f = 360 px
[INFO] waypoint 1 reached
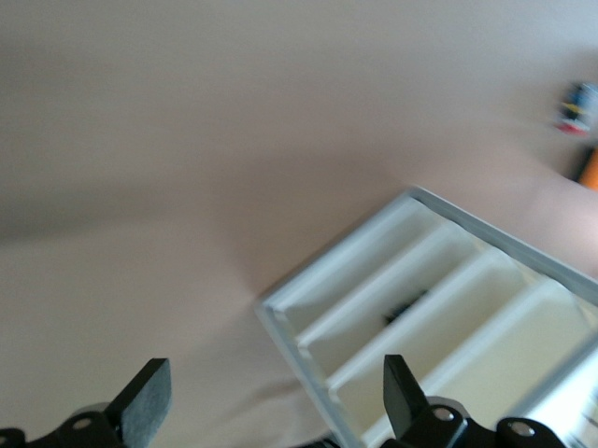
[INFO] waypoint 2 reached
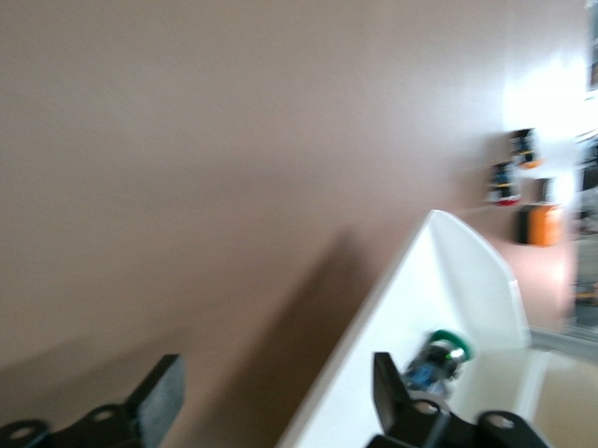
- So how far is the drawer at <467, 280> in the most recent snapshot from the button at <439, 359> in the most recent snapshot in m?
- About 0.092m.
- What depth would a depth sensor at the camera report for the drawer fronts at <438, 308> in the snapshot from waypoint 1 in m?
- The depth is 0.433m.
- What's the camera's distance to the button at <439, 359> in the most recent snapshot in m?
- It's about 0.347m away.
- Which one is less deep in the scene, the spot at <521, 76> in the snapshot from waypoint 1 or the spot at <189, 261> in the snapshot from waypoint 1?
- The spot at <189, 261> in the snapshot from waypoint 1 is closer.
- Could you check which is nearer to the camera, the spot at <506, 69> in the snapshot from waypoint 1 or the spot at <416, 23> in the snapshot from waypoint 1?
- The spot at <416, 23> in the snapshot from waypoint 1 is closer to the camera.
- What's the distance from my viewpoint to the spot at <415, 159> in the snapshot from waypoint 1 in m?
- Approximately 0.507m.
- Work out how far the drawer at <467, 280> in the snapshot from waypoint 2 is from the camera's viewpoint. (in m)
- Somewhere near 0.385m.
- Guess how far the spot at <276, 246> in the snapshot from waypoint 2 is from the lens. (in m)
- Close to 0.308m.
